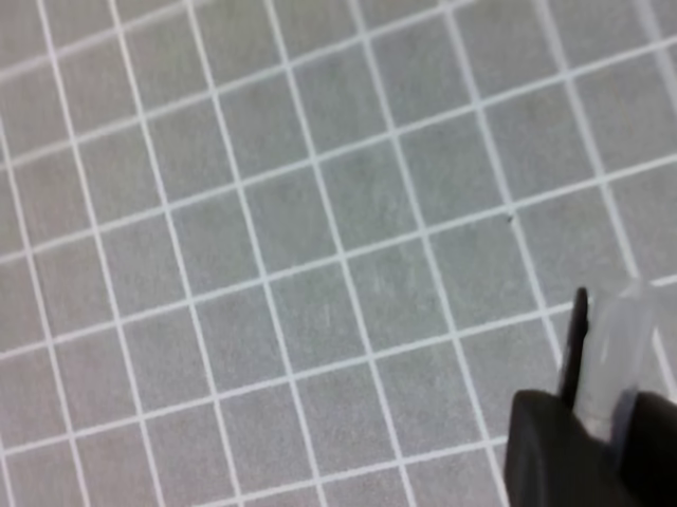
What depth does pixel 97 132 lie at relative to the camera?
12.73 inches

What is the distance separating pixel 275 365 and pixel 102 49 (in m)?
0.18

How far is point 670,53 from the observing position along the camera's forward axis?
0.860ft

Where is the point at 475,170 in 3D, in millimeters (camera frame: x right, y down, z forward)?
(64, -44, 280)

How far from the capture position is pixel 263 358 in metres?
0.30

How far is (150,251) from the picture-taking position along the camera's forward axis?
31.6cm

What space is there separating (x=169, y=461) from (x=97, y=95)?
184mm

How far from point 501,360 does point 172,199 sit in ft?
0.56

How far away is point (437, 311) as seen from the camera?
0.931 ft

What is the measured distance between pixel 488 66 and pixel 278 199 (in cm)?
10.9

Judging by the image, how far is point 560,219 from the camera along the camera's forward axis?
0.892 feet

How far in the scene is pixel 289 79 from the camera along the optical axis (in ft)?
0.98

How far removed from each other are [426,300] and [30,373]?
205 millimetres

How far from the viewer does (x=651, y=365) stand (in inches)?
10.40

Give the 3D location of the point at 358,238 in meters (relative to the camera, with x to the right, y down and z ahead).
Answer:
(0.014, -0.015, 0.292)

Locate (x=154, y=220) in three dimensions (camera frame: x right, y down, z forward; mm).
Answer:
(-84, -25, 316)

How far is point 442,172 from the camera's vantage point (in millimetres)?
283

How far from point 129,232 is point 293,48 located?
11.9cm
